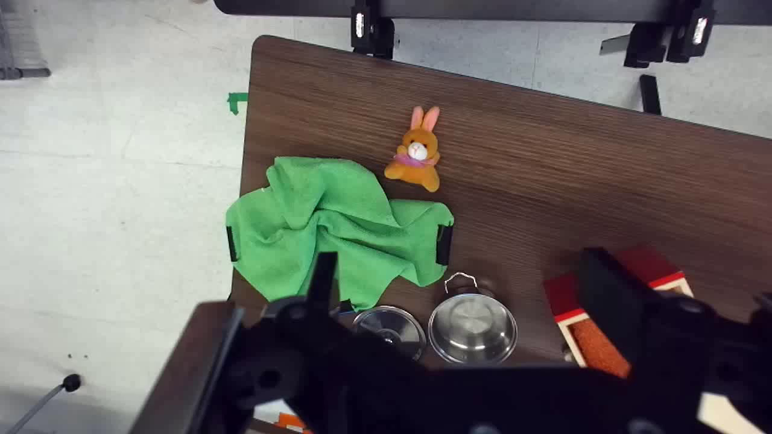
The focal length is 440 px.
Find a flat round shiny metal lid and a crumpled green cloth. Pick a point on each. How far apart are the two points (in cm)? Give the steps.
Flat round shiny metal lid: pixel (398, 326), depth ≈ 55.8 cm
Crumpled green cloth: pixel (362, 229), depth ≈ 51.0 cm
Gap across the image ≈ 13.1 cm
Depth gap = 55.8 - 51.0 = 4.8 cm
Distance = √(gap across the image² + depth gap²) = √(13.1² + 4.8²) = 14.0 cm
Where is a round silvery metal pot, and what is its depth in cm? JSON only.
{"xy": [474, 328], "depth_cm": 53.8}
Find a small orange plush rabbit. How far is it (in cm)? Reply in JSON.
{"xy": [416, 155], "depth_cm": 44.1}
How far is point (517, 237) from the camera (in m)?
0.493
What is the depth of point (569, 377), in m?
0.097
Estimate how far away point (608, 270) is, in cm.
14.4
